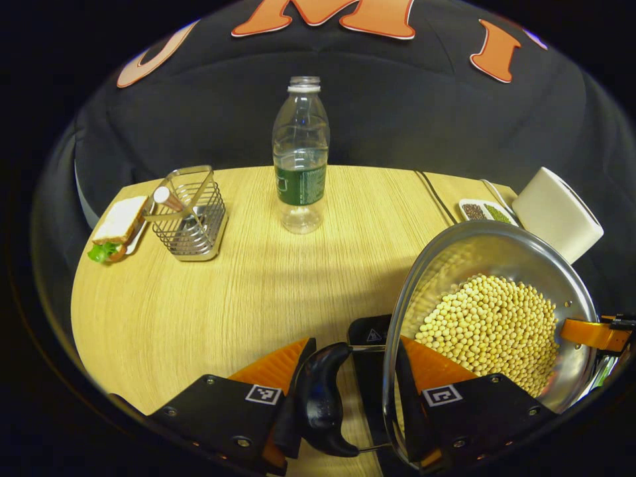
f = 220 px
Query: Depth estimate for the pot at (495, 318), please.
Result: 143 millimeters
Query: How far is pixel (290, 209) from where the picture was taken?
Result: 273 millimeters
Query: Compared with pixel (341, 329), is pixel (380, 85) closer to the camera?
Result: No
